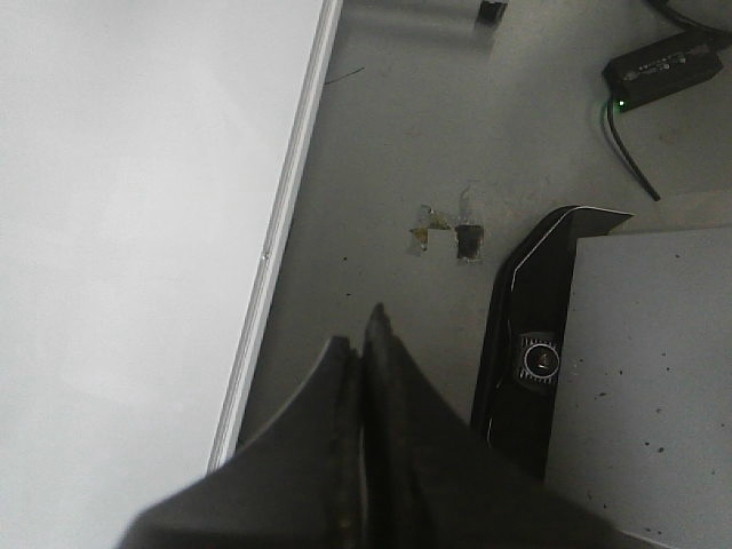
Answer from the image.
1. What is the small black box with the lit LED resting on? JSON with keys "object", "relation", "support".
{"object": "small black box", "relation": "on", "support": "floor"}
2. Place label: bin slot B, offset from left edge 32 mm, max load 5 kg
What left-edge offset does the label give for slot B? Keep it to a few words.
32 mm
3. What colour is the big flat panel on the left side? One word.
White
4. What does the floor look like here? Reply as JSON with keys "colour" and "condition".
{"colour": "grey", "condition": "scuffed, with bits of debris and marks"}
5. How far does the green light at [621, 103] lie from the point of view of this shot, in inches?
41.9in
